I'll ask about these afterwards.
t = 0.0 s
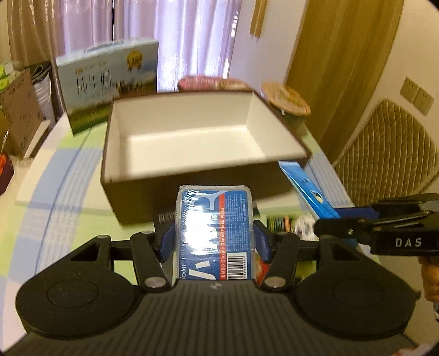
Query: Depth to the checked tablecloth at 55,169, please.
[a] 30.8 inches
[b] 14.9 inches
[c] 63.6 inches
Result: b
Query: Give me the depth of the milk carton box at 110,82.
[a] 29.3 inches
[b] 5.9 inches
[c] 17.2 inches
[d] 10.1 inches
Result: c
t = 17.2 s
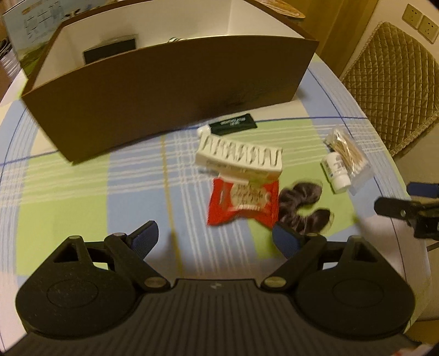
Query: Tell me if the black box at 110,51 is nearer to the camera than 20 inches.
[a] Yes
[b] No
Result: a
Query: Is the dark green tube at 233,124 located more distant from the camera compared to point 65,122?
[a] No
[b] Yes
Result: b
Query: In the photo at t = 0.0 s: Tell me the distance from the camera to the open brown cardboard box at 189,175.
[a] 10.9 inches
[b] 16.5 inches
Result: a
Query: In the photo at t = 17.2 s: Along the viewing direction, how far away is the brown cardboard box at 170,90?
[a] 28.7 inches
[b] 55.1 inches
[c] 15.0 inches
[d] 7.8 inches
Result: d
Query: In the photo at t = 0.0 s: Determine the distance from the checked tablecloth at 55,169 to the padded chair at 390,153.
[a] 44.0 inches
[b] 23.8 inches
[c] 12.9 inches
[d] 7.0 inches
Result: a
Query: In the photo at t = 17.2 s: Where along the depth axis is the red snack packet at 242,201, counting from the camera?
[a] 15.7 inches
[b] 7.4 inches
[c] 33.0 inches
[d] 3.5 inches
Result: b
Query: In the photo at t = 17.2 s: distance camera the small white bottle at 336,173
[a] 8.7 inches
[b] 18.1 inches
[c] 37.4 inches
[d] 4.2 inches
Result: a
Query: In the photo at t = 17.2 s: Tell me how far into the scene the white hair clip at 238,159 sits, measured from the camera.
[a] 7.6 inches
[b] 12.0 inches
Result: a
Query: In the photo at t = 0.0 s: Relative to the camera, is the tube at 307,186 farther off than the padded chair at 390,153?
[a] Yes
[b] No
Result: b
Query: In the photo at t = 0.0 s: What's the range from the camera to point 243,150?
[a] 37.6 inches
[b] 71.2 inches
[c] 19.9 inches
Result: c
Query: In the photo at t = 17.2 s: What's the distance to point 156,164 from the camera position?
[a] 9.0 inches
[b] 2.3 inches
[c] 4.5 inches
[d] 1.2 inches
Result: a
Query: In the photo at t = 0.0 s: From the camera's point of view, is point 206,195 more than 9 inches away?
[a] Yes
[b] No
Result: b
